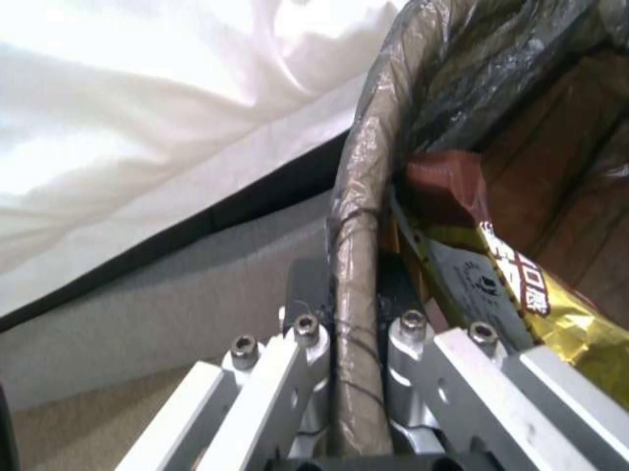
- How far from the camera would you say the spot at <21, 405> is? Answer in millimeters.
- 485 mm
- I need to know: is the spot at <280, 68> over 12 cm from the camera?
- Yes
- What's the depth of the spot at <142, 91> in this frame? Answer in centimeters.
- 25.2 cm
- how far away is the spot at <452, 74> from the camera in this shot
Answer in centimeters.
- 14.3 cm
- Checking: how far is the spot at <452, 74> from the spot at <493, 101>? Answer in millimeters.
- 35 mm
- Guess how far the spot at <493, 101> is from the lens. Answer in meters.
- 0.162 m
